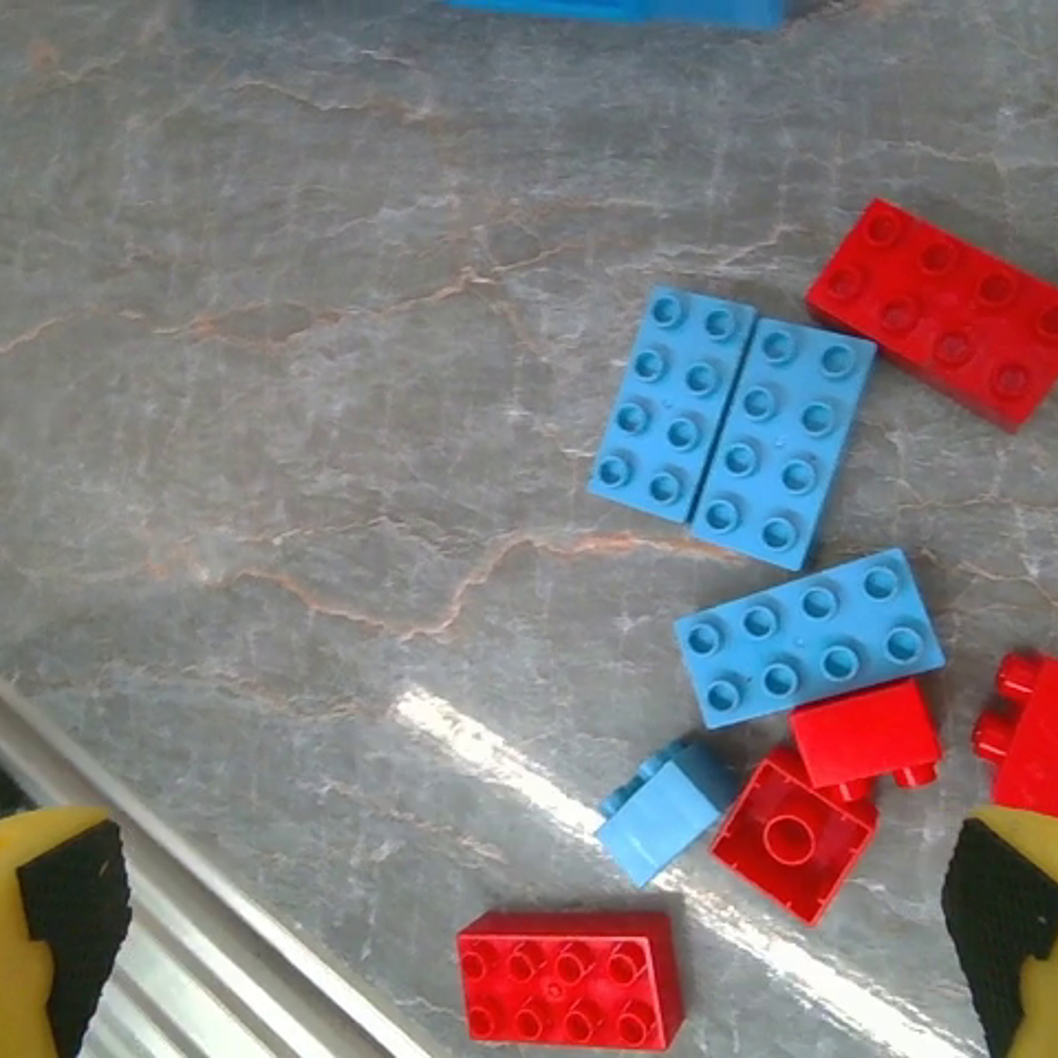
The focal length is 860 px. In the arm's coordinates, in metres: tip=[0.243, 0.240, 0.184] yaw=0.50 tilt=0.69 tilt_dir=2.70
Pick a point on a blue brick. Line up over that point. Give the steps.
Blue brick: pixel (843, 629)
Where the gripper would land: (782, 699)
Gap right in the image ≈ 0.016 m
Gap up in the image ≈ 0.019 m
Image right, in the arm's axes = (cos(yaw), sin(yaw)) = (cos(0.50), sin(0.50)) = (0.878, 0.479)
Image up, in the arm's axes = (-sin(yaw), cos(yaw)) = (-0.479, 0.878)
Move = gap right × image right + gap up × image up = 0.016 × (0.878, 0.479) + 0.019 × (-0.479, 0.878) = (0.005, 0.024) m
New position = tip + move = (0.243, 0.240) + (0.005, 0.024) = (0.248, 0.264) m
Length of the move = √(0.005² + 0.024²) = 0.025 m
Lined up already (within 0.02 m)? 0.025 ≥ 0.02, so no
